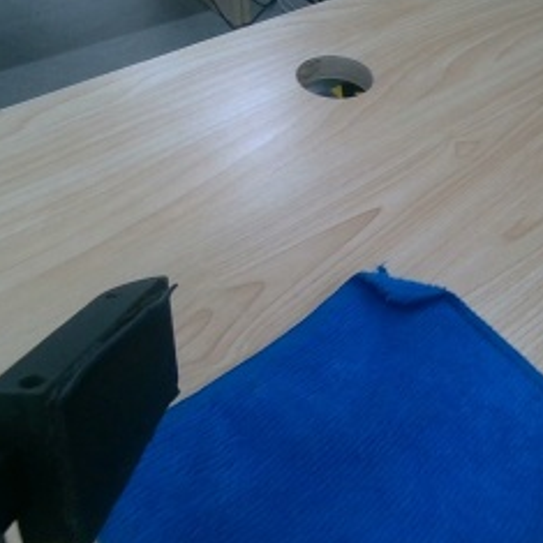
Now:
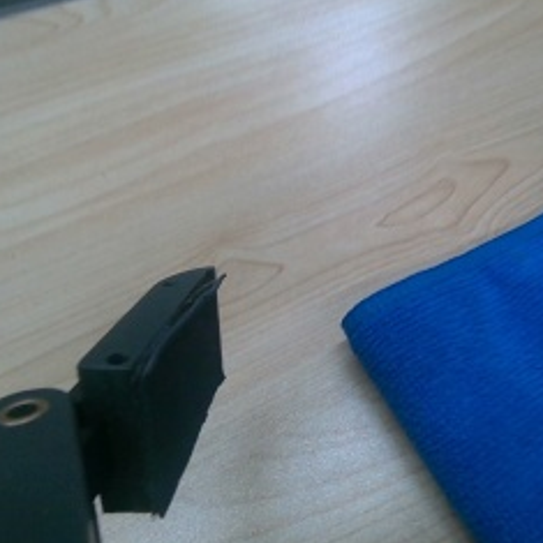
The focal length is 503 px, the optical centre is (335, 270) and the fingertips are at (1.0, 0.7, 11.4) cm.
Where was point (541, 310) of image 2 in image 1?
[267, 436]
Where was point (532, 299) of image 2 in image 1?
[259, 426]
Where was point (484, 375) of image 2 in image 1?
[196, 517]
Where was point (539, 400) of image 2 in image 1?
[263, 525]
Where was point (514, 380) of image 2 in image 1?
[232, 513]
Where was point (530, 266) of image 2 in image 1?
[261, 393]
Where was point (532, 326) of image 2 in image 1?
[259, 453]
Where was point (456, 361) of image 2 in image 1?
[165, 510]
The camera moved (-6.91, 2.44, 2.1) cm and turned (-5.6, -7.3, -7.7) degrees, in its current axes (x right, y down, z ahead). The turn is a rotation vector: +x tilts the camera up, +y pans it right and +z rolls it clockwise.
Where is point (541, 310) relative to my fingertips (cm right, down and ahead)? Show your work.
In image 1: (267, 436)
Lens distortion: small
With the camera's turn undone = (267, 436) rotated by (5.6, 7.3, 7.7) degrees = (315, 376)
Shift in x = 315 - 541 = -226 px
Pixels from centre = 315 - 335 = -20 px
Depth = (focal length * move right - pixels from centre * move ahead) / shift = (503 * (-6.91) - (-20) * 2.1) / (-226) = (-3475.73 - (-42)) / (-226) = -3433.73 / (-226) = 15.2 cm
Right of the camera = (x - centre x) * depth / focal length = (541 - 335) * 15.2 / 503 = 6.2 cm
Down from the camera = (y - centre y) * depth / focal length = (310 - 270) * 15.2 / 503 = 1.2 cm
Offset = (right, down, depth) - fingertips = (6.2, 1.2, 15.2) - (1.0, 0.7, 11.4) = (5.2, 0.5, 3.8) cm
Would the fingertips close on that exact spot? no
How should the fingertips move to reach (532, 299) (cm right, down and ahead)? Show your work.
In image 1: (259, 426)
Lens distortion: small
With the camera's turn undone = (259, 426) rotated by (5.6, 7.3, 7.7) degrees = (308, 365)
Shift in x = 308 - 532 = -224 px
Pixels from centre = 308 - 335 = -27 px
Depth = (focal length * move right - pixels from centre * move ahead) / shift = (503 * (-6.91) - (-27) * 2.1) / (-224) = (-3475.73 - (-56.7)) / (-224) = -3419.03 / (-224) = 15.3 cm
Right of the camera = (x - centre x) * depth / focal length = (532 - 335) * 15.3 / 503 = 6.0 cm
Down from the camera = (y - centre y) * depth / focal length = (299 - 270) * 15.3 / 503 = 0.9 cm
Offset = (right, down, depth) - fingertips = (6.0, 0.9, 15.3) - (1.0, 0.7, 11.4) = (5.0, 0.2, 3.9) cm
Would the fingertips close on that exact spot? no
